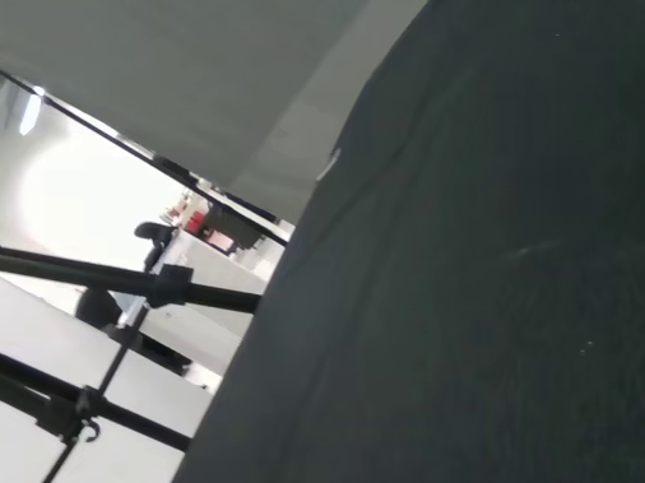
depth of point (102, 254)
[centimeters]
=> 730.3 centimeters
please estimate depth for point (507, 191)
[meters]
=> 0.309 meters
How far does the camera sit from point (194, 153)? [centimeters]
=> 217.8 centimeters
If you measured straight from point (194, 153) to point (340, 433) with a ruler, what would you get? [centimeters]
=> 191.7 centimeters
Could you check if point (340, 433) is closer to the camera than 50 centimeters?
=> Yes
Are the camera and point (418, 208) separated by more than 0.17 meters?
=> Yes
